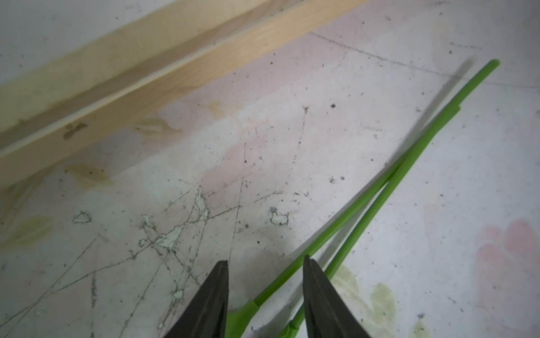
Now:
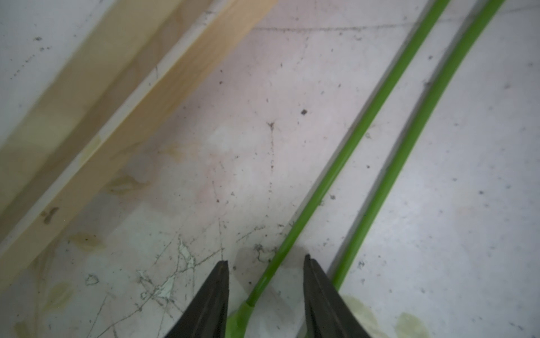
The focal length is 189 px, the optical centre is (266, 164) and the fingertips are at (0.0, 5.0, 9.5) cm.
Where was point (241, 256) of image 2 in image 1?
[255, 216]
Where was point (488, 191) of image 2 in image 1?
[445, 195]
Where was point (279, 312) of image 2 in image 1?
[279, 273]
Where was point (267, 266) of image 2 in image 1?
[277, 228]
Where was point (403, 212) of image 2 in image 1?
[391, 200]
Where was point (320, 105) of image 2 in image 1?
[346, 104]
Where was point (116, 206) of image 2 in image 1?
[138, 145]
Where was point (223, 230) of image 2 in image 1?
[244, 189]
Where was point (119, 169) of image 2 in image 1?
[159, 108]
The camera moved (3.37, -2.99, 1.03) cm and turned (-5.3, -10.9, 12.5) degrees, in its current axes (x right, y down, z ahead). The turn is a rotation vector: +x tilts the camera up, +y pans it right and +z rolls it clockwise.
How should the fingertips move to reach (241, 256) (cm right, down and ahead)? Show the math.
Match in image 1: (255, 216)
Lens distortion: small
Without the rotation = (255, 216) rotated by (5.3, 10.9, -12.5) degrees = (300, 195)
Disparity in y = 195 - 256 = -61 px
Pixels from centre = 195 - 164 = 31 px
Depth = (focal length * move down - pixels from centre * move ahead) / disparity = (189 * (-2.99) - 31 * 1.03) / (-61) = (-565.11 - 31.93) / (-61) = -597.04 / (-61) = 9.8 cm
Right of the camera ~ -1.3 cm
Down from the camera ~ 4.5 cm
From the fingertips = (right, down, depth) - fingertips = (-1.3, 4.5, 9.8) - (0.0, 5.0, 9.5) = (-1.3, -0.5, 0.3) cm
Between the fingers? yes
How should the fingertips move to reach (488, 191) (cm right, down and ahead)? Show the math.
Match in image 1: (445, 195)
Lens distortion: small
Without the rotation = (445, 195) rotated by (5.3, 10.9, -12.5) degrees = (530, 129)
Disparity in y = 129 - 191 = -62 px
Pixels from centre = 129 - 164 = -35 px
Depth = (focal length * move down - pixels from centre * move ahead) / disparity = (189 * (-2.99) - (-35) * 1.03) / (-62) = (-565.11 - (-36.05)) / (-62) = -529.06 / (-62) = 8.5 cm
Right of the camera = (x - centre x) * depth / focal length = (488 - 266) * 8.5 / 189 = 10.0 cm
Down from the camera = (y - centre y) * depth / focal length = (191 - 164) * 8.5 / 189 = 1.2 cm
From the fingertips = (right, down, depth) - fingertips = (10.0, 1.2, 8.5) - (0.0, 5.0, 9.5) = (10.0, -3.8, -1.0) cm
Between the fingers? no
